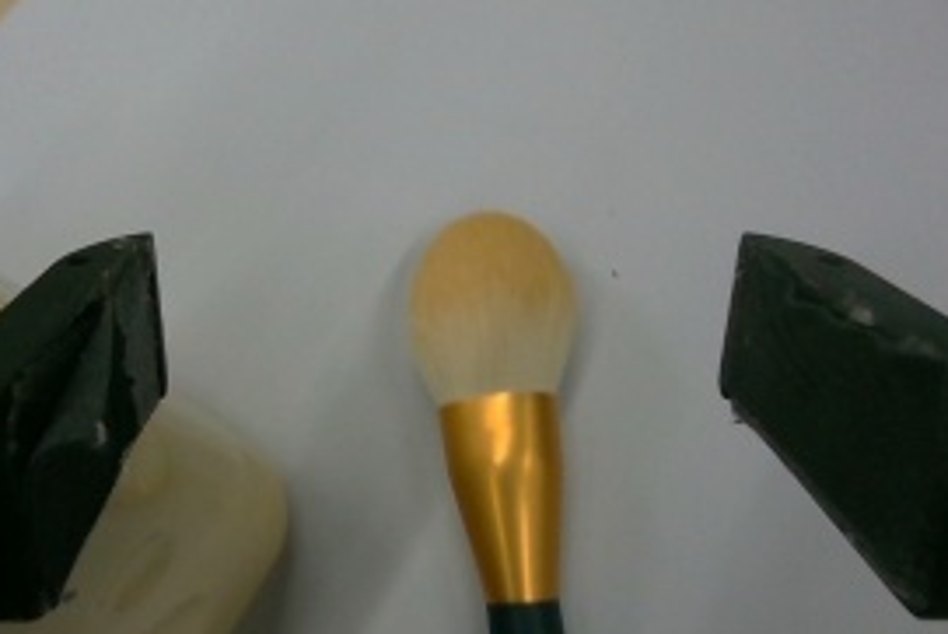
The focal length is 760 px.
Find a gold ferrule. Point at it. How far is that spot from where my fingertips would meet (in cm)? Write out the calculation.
Where the fingertips would meet: pixel (451, 274), depth ≈ 11.4 cm
Gold ferrule: pixel (501, 425), depth ≈ 17.9 cm
Ahead = object depth − fingertip depth = 17.9 − 11.4 = 6.5 cm
Right of the fingertips ≈ 1.8 cm
Down from the fingertips ≈ 4.0 cm
Distance = √(ahead² + right² + down²) = √(6.5² + 1.8² + 4.0²) = 7.8 cm
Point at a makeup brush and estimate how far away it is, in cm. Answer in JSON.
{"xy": [494, 292], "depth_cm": 18.8}
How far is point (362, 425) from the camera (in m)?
0.209
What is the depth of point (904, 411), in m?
0.056
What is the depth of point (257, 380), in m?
0.220
